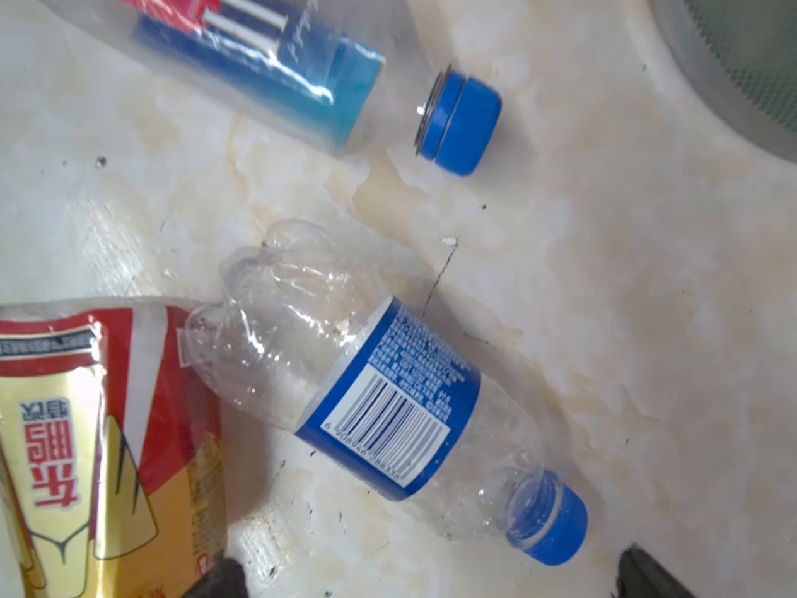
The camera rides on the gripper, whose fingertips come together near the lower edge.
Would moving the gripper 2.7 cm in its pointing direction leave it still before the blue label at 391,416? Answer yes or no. Yes.
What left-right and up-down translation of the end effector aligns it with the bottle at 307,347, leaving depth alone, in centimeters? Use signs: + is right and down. (-3.6, -2.6)
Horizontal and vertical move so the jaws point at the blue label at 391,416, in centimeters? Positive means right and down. (-1.0, -0.7)
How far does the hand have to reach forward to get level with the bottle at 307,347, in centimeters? 5.2
